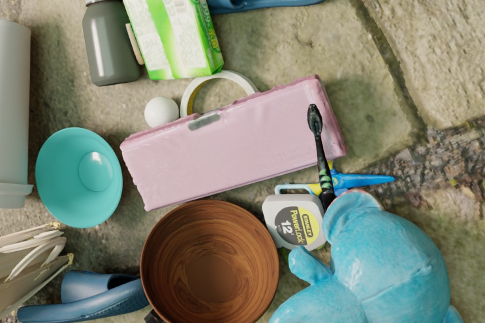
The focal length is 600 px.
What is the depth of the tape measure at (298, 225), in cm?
64.3
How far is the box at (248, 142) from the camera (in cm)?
64.5
